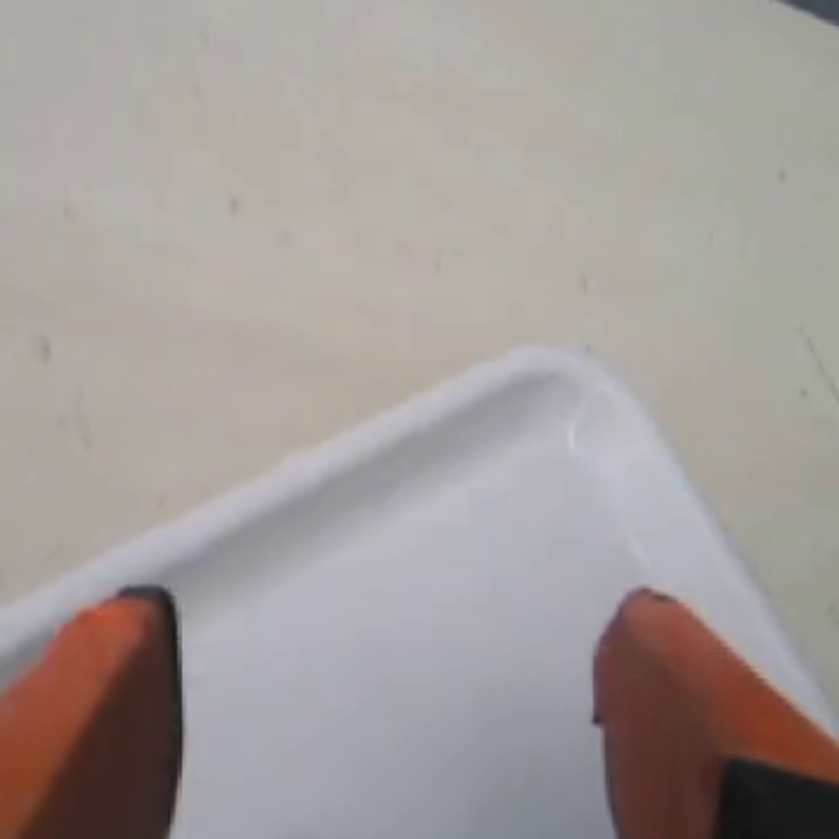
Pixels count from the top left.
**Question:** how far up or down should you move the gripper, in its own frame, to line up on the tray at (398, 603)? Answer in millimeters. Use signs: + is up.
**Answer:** -57

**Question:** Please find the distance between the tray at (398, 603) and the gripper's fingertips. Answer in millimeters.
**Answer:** 118

